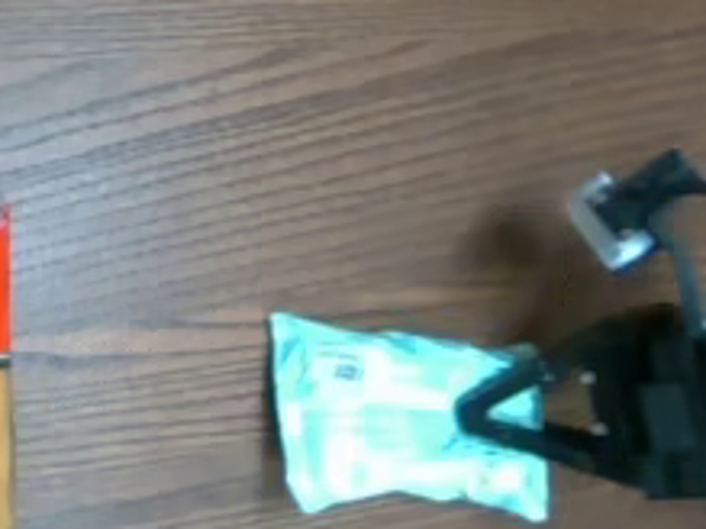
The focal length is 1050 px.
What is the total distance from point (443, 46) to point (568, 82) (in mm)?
77

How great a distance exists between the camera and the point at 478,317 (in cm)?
53.4

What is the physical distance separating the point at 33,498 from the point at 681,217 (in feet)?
1.221

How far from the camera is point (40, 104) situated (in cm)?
44.4

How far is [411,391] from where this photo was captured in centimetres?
49.2

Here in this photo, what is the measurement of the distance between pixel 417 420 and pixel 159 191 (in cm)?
15.5

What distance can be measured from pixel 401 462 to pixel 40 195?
0.656ft

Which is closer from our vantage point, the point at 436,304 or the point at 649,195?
the point at 649,195

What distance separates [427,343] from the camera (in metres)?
0.503

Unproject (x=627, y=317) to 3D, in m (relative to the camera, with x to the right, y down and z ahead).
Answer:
(0.110, 0.021, 0.464)

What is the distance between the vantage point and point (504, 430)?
0.486 m

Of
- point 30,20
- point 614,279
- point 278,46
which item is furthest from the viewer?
point 614,279

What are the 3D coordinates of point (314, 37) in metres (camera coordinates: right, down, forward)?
(-0.020, -0.112, 0.511)

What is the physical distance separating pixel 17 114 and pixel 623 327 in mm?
270

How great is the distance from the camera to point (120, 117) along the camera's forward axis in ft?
1.510

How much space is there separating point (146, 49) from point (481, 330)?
21.2cm

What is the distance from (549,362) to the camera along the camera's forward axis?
475mm

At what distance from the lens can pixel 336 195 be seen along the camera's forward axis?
0.507m

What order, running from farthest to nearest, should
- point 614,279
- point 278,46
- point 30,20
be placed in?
1. point 614,279
2. point 278,46
3. point 30,20

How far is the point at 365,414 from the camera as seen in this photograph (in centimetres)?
48.3

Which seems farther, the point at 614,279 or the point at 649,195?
the point at 614,279

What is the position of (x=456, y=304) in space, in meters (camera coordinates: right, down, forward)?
(0.047, 0.018, 0.529)

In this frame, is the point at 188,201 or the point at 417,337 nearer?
the point at 188,201
